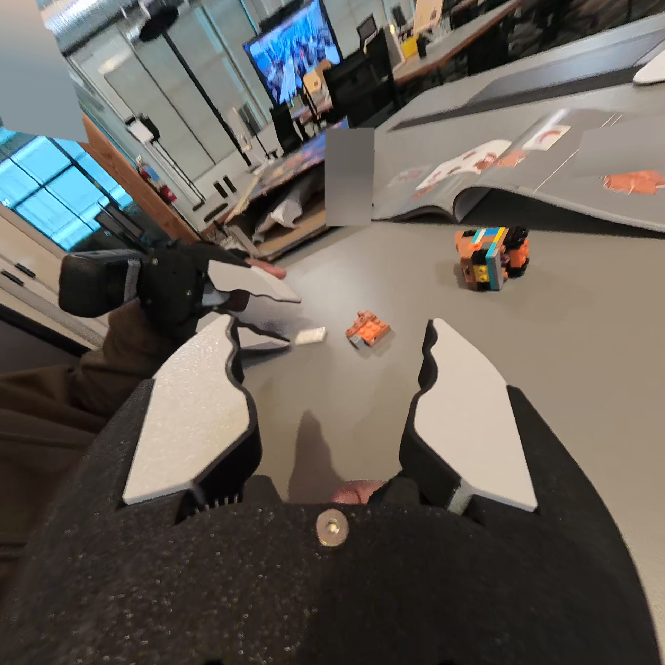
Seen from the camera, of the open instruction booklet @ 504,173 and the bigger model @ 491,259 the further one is the open instruction booklet.
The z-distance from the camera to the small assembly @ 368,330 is twenty-four centimetres.
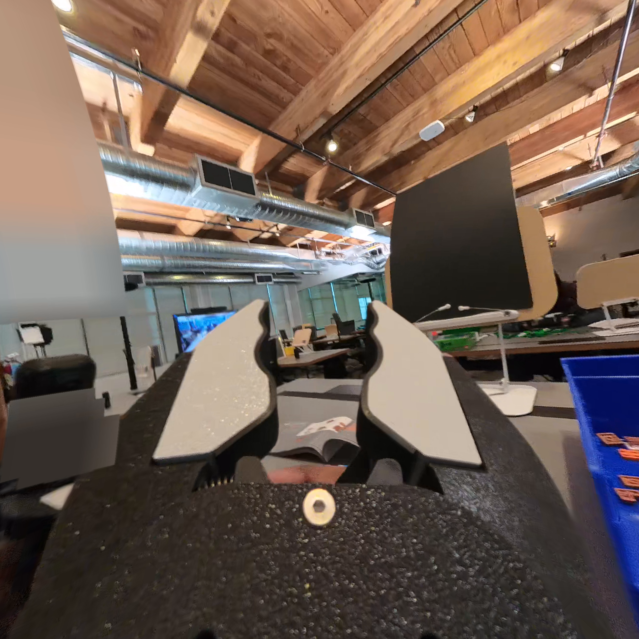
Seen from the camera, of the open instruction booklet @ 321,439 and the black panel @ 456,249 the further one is the black panel.
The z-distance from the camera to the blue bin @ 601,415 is thirty-four centimetres.
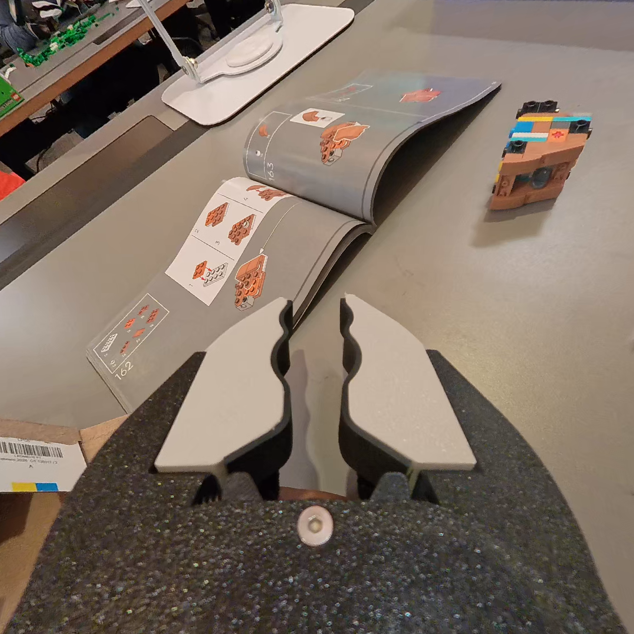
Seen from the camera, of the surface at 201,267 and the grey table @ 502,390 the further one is the surface at 201,267.
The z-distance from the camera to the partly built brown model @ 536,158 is fifteen centimetres.
